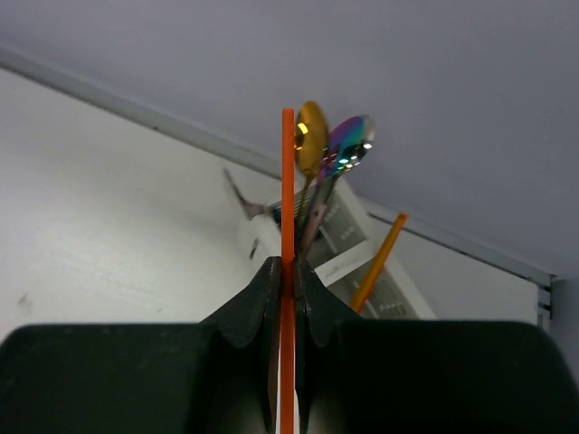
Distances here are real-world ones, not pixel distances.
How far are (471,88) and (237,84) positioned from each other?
24.3cm

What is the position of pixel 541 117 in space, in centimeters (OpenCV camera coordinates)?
(23.0, -8.9, 31.8)

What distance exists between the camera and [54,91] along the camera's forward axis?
1.573 feet

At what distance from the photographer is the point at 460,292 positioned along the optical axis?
1.600ft

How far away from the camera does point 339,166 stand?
33.9 cm

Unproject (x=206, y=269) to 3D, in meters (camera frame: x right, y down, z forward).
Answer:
(-0.096, 0.066, 0.432)

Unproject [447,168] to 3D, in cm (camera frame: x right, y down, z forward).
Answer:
(19.0, -5.5, 41.8)

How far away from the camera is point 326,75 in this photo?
358 millimetres

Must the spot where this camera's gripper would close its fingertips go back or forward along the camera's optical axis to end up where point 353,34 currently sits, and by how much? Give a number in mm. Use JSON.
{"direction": "forward", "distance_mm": 159}

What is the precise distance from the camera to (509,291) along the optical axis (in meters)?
0.503

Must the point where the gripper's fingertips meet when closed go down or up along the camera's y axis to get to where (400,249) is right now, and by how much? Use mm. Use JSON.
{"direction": "down", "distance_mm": 26}

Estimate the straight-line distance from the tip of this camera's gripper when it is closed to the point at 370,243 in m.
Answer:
0.207

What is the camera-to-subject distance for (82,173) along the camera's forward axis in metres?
0.446

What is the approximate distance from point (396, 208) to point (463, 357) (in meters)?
0.514

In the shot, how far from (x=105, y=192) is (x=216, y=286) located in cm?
18.3

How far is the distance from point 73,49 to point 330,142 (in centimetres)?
35.9

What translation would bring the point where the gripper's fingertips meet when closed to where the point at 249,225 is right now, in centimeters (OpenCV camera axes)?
(-3.6, -1.1, 19.9)

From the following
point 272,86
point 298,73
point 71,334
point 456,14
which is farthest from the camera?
point 272,86

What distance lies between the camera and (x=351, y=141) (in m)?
0.336

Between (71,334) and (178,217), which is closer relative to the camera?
(71,334)

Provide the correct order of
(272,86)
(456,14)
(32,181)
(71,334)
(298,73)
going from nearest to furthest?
(71,334)
(456,14)
(298,73)
(272,86)
(32,181)

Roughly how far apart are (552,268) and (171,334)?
2.118ft

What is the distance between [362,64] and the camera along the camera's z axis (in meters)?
0.332

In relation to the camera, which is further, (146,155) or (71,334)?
(146,155)

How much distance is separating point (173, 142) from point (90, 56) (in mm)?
145

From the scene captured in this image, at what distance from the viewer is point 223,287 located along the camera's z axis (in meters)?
0.428
